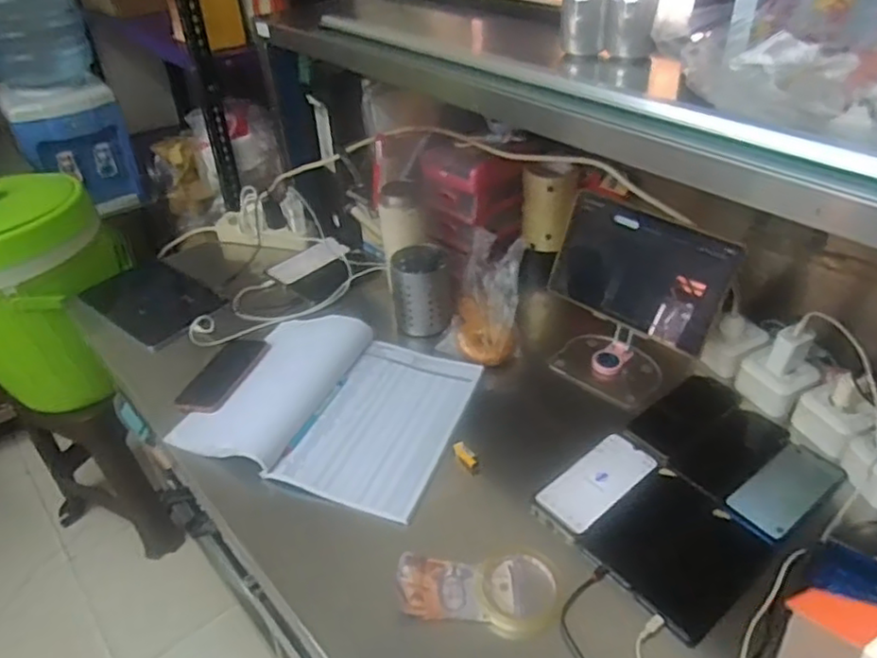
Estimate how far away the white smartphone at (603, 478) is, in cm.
79.7
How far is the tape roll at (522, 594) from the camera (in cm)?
69.4
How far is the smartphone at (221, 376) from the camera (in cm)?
98.0
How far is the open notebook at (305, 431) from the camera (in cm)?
91.5
